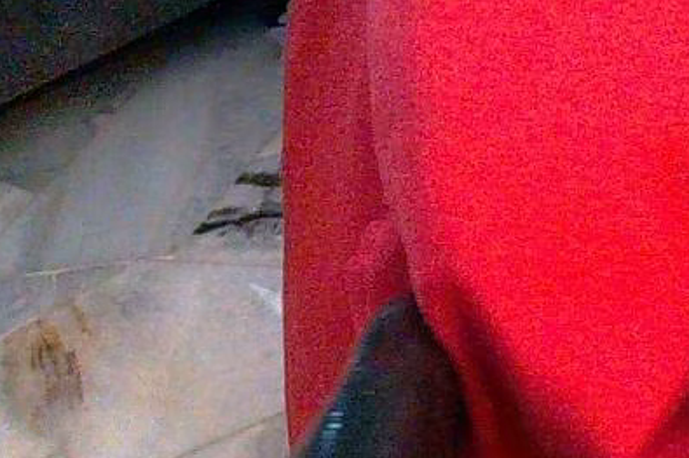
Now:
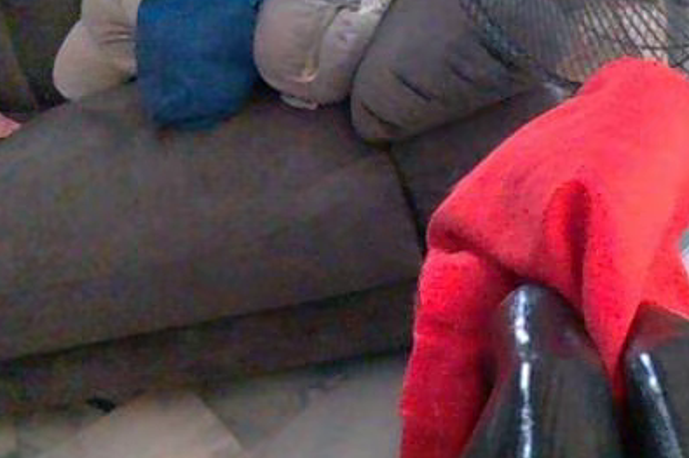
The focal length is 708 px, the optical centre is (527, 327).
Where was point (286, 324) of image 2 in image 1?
[8, 10]
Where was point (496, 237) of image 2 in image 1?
moved
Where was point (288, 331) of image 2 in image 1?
[17, 22]
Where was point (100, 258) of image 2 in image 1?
out of view
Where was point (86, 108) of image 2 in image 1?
out of view
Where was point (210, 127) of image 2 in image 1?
out of view
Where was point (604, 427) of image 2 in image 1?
on the gripper
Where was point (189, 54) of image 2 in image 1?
out of view
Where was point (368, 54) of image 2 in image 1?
out of view
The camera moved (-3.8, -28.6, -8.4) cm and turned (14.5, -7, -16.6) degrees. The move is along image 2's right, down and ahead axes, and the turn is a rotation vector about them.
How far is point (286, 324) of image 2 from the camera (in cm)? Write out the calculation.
Same point in image 1: (8, 10)
Lens distortion: small
Without the rotation = (8, 10) rotated by (-14.5, 7, 16.6) degrees = (237, 118)
Disparity in y = 118 - 324 = -206 px
Pixels from centre = 118 - 327 = -209 px
Depth = (focal length * move down - pixels from centre * move ahead) / disparity = (708 * (-28.6) - (-209) * (-8.4)) / (-206) = (-20248.8 - 1755.6) / (-206) = -22004.4 / (-206) = 106.8 cm
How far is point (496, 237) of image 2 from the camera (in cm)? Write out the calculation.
Same point in image 1: it moved, so can't triangulate
Depth by eye ~ 9.4 cm
